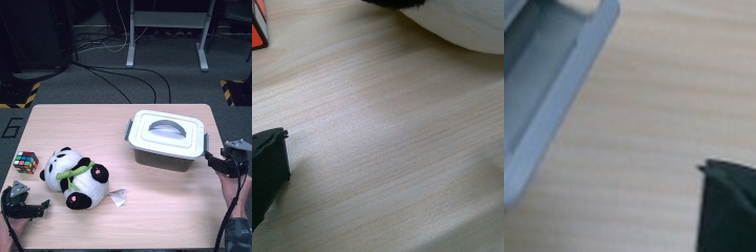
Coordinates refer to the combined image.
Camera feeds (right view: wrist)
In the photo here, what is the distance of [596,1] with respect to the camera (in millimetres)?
346

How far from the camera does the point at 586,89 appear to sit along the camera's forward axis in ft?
0.961

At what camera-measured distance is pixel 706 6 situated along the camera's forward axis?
13.84 inches

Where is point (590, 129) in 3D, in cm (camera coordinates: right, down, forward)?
(-2.0, 0.2, 27.4)

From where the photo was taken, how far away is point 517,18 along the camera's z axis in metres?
0.157

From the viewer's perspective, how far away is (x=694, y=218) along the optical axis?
246mm

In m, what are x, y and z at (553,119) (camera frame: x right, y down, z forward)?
(-0.020, -0.002, 0.142)

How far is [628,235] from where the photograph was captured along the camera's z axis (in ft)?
0.774

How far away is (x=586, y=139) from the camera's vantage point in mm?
270

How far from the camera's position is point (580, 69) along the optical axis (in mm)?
154
